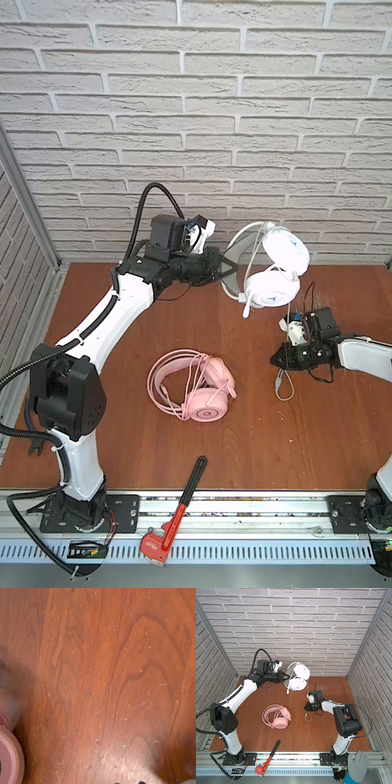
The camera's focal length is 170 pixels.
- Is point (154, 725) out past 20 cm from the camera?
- No.
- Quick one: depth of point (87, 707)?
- Around 14.2 cm.
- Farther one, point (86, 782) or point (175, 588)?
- It's point (86, 782).
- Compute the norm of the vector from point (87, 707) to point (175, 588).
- Approximately 10.0 cm.
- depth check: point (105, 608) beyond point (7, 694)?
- No.
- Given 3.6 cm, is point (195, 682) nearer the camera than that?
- No.
